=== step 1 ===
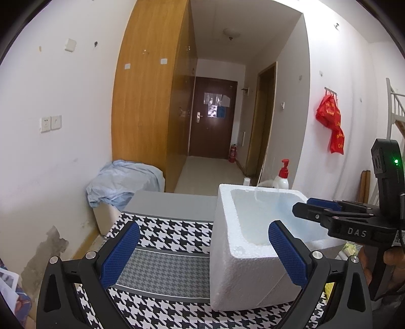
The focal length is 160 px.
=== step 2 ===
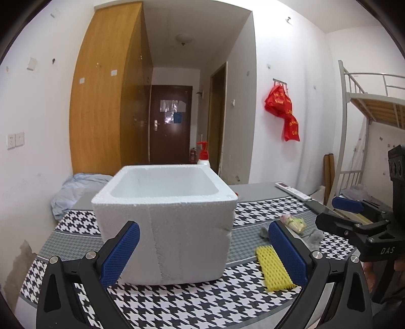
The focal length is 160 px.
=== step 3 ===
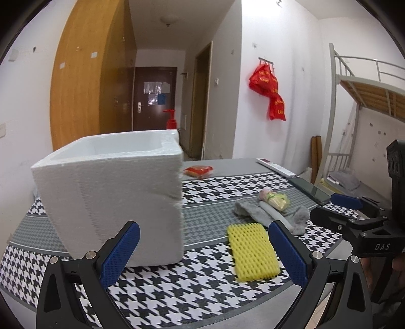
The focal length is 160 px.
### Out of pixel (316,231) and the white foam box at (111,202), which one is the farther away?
Pixel (316,231).

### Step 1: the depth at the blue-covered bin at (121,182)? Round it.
1.1 meters.

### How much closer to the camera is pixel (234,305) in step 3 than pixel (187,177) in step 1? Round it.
2.5 meters.

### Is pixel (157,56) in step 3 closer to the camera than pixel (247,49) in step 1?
No.

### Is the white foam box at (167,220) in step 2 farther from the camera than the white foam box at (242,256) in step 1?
Yes.

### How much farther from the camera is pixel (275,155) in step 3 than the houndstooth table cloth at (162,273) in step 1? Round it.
1.5 meters.

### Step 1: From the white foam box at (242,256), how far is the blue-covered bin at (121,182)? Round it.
1.2 meters.

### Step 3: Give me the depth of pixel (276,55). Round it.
1.2 meters.

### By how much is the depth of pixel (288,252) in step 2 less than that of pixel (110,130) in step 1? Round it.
1.2 meters.

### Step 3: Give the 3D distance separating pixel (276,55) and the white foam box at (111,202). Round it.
1.9 meters.

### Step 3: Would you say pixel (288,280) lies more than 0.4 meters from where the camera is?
No.

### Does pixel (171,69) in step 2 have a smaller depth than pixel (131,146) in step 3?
No.

